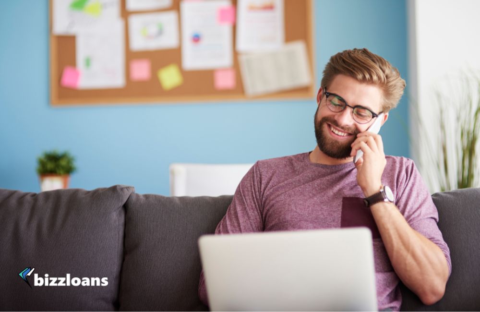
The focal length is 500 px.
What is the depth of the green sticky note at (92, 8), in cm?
327.1
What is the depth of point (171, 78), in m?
3.197
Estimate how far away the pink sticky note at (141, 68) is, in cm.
322.5
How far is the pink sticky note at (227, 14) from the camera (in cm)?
312.9
